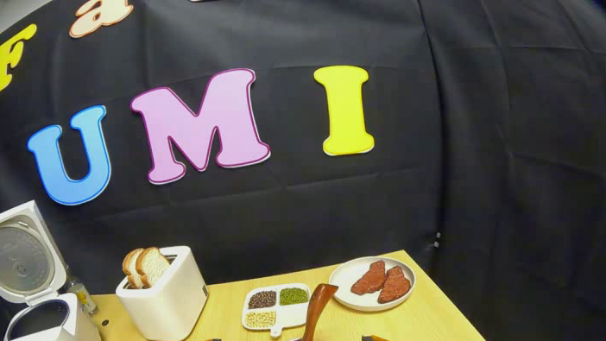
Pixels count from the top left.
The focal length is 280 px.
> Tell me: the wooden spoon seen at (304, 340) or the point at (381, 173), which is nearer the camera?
The wooden spoon seen at (304, 340)
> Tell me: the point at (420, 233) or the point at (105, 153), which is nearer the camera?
The point at (105, 153)
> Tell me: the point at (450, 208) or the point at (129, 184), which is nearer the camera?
The point at (129, 184)
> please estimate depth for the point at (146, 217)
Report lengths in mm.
726mm
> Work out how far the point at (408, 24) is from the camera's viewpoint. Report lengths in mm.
808mm
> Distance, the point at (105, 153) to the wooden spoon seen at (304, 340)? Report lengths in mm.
777mm
